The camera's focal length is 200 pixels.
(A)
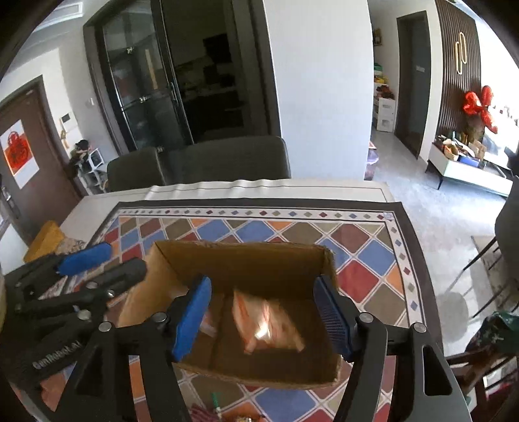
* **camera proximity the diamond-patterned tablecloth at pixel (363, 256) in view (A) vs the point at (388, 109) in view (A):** The diamond-patterned tablecloth at pixel (363, 256) in view (A)
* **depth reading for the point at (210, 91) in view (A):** 2.77m
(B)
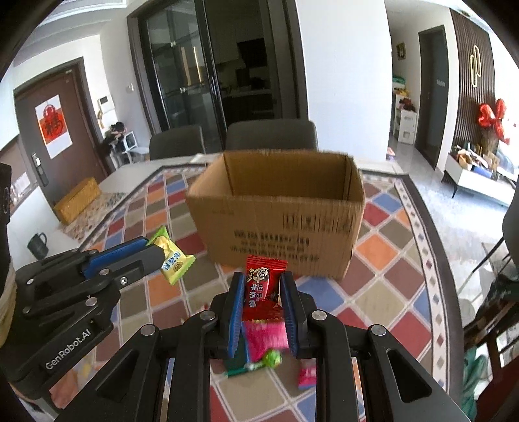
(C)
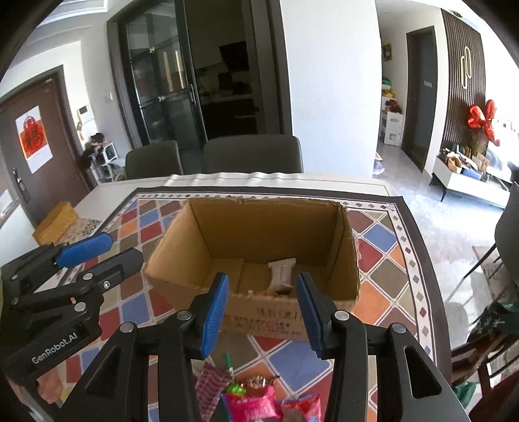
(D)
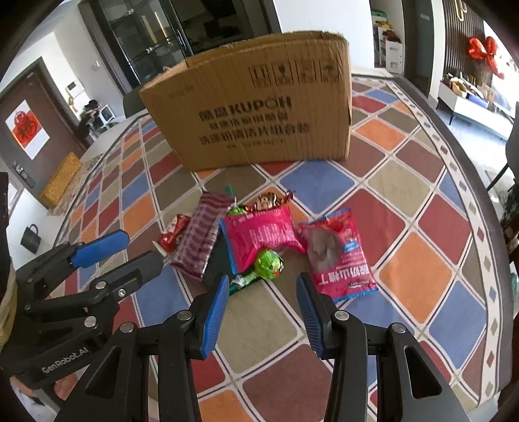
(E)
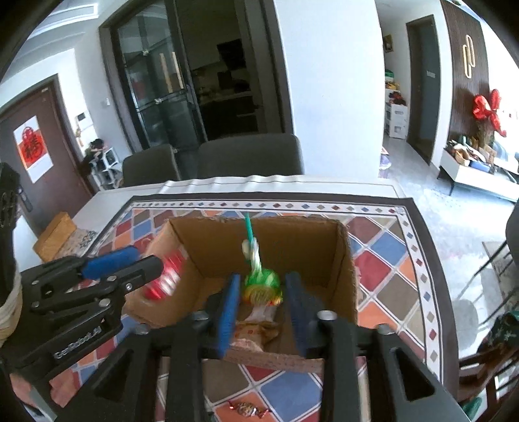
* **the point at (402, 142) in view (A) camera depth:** 2.31m
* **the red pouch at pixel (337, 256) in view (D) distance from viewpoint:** 0.15m
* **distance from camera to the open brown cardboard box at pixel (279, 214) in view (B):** 0.23m
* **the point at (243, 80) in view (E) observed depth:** 2.69m
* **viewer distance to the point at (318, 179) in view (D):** 0.22m
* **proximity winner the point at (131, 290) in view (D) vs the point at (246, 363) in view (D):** The point at (131, 290) in view (D)
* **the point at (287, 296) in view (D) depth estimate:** 0.16m
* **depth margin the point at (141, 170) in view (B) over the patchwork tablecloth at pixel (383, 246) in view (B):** 0.49m
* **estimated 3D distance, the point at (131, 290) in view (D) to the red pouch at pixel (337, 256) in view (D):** 0.15m
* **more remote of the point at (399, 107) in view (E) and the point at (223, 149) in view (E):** The point at (399, 107) in view (E)
